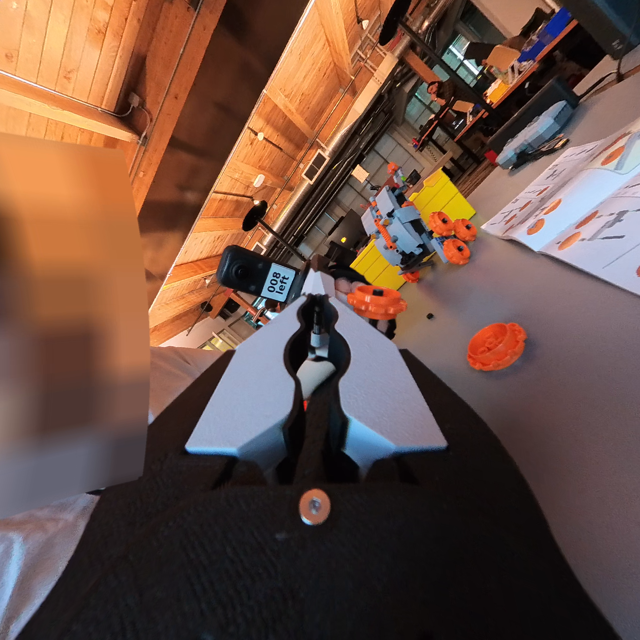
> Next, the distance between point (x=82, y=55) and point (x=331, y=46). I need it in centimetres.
roughly 412.6 cm
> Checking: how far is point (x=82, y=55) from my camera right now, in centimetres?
roughly 213.0 cm
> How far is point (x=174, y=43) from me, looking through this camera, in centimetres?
roughly 242.8 cm
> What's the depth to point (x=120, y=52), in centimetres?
roughly 231.9 cm
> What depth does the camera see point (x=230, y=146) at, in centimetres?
roughly 269.7 cm
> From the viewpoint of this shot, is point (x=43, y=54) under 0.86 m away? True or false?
false
